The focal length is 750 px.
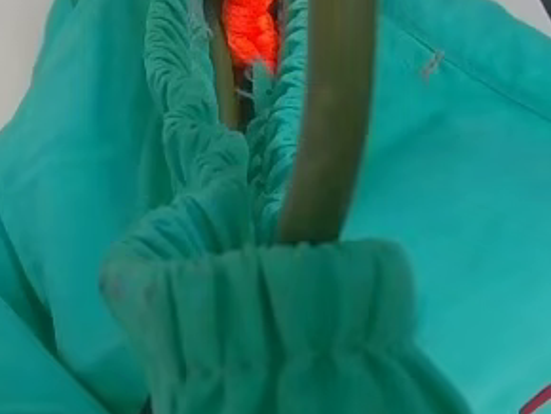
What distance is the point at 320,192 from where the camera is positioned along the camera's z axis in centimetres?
6.4

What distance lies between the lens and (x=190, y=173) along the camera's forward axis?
0.091m

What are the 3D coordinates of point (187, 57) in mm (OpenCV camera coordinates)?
(-13, -22, 113)

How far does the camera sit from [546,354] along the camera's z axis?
0.176m

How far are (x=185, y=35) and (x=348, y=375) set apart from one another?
0.072 m

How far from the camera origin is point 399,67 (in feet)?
0.697

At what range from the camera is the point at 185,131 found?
96 millimetres

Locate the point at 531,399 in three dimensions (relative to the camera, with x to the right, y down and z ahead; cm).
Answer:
(5.7, 4.4, 17.2)

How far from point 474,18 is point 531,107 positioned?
29 millimetres

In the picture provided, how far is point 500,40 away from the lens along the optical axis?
0.215 meters

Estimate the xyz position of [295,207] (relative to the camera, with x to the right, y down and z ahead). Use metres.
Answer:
(0.002, 0.000, 0.065)

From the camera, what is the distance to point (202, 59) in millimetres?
114

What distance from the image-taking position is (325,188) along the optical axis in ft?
0.212

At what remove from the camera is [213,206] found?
70 mm
